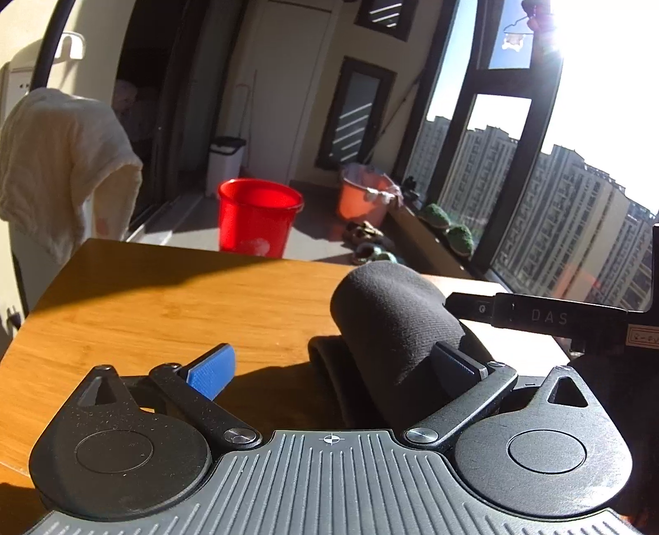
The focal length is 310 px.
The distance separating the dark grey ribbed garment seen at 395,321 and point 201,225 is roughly 1.51 meters.
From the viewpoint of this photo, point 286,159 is 2.21 meters away.
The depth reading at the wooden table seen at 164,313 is 0.22 meters.
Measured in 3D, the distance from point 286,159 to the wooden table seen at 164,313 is 2.19 meters.
